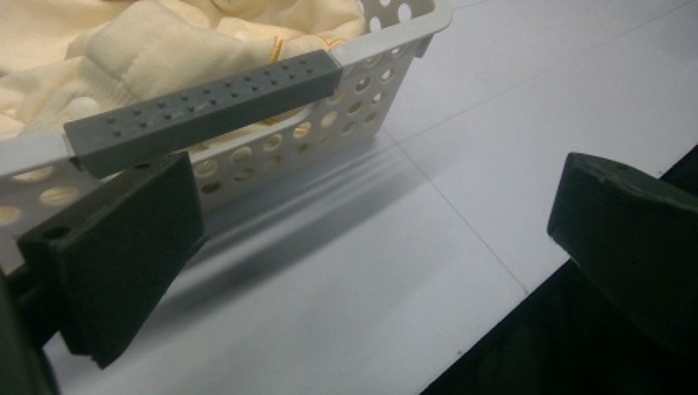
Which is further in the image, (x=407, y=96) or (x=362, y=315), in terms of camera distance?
(x=407, y=96)

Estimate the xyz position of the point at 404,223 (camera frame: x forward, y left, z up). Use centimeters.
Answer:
(18.8, -2.9, -1.3)

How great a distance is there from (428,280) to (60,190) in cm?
14.7

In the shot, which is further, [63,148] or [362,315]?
[362,315]

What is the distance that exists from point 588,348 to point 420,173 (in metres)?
0.118

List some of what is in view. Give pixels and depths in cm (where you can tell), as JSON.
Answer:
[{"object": "grey handle bar", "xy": [204, 111], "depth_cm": 9.8}, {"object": "basket", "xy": [374, 61]}, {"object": "cloth", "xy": [150, 40], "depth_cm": 11.8}]

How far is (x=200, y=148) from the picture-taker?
0.454 ft

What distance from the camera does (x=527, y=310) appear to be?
0.174 meters

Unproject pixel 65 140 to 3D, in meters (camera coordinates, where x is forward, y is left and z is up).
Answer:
(0.086, 0.069, 0.014)

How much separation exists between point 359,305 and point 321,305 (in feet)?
0.056

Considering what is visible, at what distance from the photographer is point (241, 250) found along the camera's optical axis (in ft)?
0.546

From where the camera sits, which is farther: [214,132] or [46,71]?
[46,71]

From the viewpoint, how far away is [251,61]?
0.431 feet

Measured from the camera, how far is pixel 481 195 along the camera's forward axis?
20.6 cm

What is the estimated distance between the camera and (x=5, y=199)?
0.323 feet

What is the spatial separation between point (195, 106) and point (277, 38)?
0.192 ft

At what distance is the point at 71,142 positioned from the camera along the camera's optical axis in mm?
86

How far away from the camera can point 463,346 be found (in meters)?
0.160
